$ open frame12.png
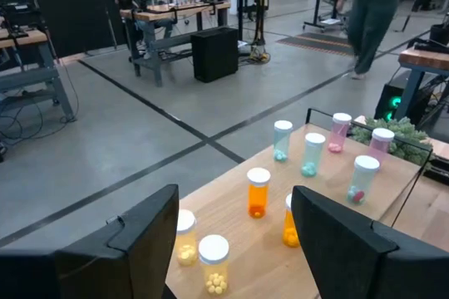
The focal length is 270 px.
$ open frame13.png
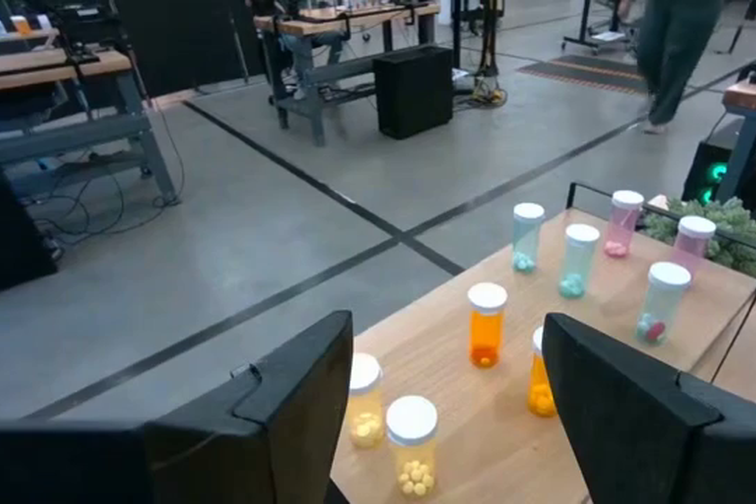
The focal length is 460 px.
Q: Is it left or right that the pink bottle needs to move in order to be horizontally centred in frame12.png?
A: left
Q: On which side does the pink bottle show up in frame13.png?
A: right
